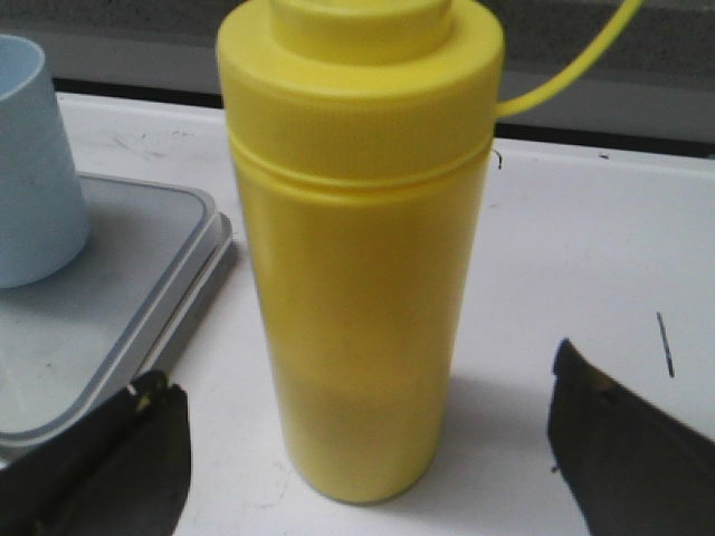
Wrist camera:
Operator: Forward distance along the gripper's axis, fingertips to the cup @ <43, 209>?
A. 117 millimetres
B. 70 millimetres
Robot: A.
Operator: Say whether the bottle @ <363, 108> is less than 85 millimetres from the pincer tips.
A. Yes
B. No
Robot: A.
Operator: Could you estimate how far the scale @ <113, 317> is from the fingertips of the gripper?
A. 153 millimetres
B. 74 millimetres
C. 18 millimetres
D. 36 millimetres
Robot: A.
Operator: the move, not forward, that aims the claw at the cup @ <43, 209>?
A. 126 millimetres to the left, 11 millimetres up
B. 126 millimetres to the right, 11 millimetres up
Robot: A.
